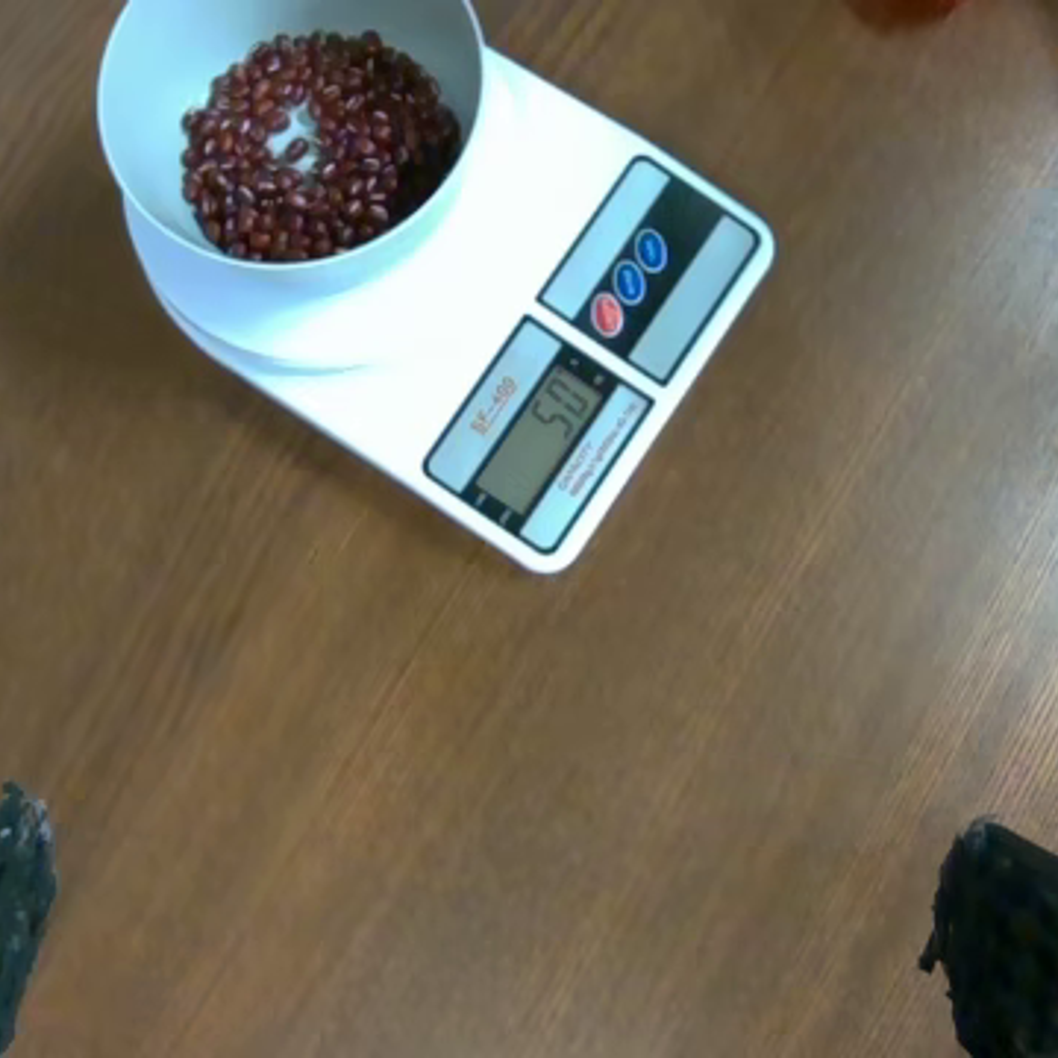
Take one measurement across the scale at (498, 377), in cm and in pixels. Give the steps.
True size ~ 15.2 cm
Opposite edges: (320, 428), (548, 85)
Size in pixels = sqrt((548 - 320)**2 + (428 - 85)**2) = 412 px
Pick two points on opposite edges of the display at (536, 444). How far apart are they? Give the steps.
True size ~ 5.1 cm
Opposite edges: (499, 501), (579, 381)
Size in pixels = sqrt((579 - 499)**2 + (501 - 381)**2) = 144 px
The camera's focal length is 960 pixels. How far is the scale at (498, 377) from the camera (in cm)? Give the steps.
Distance = focal length * true size / size in pixels = 960 * 15.2 / 412 = 35.4 cm
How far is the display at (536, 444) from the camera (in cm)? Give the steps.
Distance = focal length * true size / size in pixels = 960 * 5.1 / 144 = 34.0 cm
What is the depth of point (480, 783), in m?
0.34
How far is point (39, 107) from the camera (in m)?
0.39
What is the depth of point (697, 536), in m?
0.35
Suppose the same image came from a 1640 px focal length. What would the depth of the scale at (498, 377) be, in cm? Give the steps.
Distance = focal length * true size / size in pixels = 1640 * 15.2 / 412 = 60.5 cm
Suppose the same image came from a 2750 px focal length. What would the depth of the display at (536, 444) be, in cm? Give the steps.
Distance = focal length * true size / size in pixels = 2750 * 5.1 / 144 = 97.4 cm
